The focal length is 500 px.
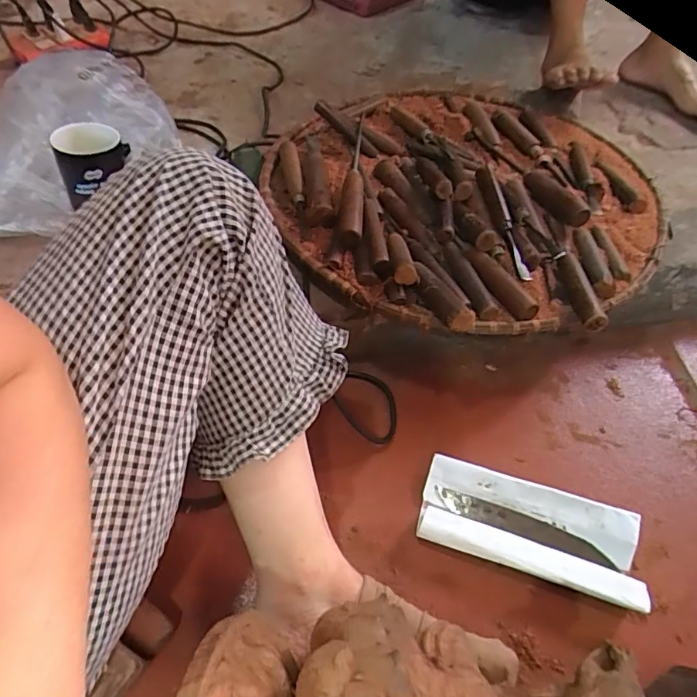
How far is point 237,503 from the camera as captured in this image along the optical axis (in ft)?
1.424

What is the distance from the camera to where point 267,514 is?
0.423 m

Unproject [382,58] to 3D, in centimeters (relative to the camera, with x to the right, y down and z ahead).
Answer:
(7.6, -65.8, 114.1)

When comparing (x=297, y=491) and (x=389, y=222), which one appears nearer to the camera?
(x=297, y=491)

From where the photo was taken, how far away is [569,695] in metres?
0.329

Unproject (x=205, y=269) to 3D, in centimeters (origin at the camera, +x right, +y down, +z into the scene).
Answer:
(-10.2, -5.6, 35.7)

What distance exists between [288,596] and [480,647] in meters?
0.158

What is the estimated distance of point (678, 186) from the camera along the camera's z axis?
86.8 cm

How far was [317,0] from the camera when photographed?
1.309 m

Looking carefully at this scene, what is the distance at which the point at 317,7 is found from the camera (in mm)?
1309

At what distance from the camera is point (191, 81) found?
94.6cm

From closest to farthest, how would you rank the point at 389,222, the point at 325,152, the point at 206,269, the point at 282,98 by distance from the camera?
1. the point at 206,269
2. the point at 389,222
3. the point at 325,152
4. the point at 282,98

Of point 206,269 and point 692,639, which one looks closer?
point 206,269

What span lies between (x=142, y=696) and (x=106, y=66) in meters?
0.706

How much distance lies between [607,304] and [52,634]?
0.563 m

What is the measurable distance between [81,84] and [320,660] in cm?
70.2

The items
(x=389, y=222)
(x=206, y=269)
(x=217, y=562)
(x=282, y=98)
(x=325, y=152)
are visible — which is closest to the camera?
(x=206, y=269)

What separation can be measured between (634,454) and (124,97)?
0.761m

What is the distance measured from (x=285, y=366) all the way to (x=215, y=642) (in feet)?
0.656

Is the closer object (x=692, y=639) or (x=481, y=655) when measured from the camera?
(x=481, y=655)

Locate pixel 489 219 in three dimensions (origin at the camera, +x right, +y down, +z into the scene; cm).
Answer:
(18.7, -17.1, 66.9)

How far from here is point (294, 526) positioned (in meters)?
0.426

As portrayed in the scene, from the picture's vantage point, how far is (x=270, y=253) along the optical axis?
1.338ft
